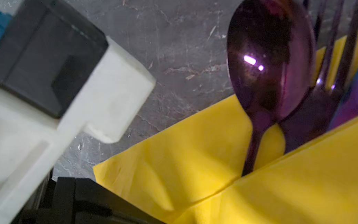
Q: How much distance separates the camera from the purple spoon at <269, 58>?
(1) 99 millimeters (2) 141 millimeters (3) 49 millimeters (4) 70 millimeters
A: (1) 99 millimeters
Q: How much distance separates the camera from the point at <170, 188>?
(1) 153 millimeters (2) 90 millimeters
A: (1) 153 millimeters
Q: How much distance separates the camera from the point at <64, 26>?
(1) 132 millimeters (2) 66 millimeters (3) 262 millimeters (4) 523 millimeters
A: (2) 66 millimeters
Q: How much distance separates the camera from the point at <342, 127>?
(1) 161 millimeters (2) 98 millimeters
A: (2) 98 millimeters
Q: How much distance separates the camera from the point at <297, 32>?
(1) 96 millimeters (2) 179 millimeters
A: (1) 96 millimeters
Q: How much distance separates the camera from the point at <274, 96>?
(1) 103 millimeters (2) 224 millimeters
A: (1) 103 millimeters
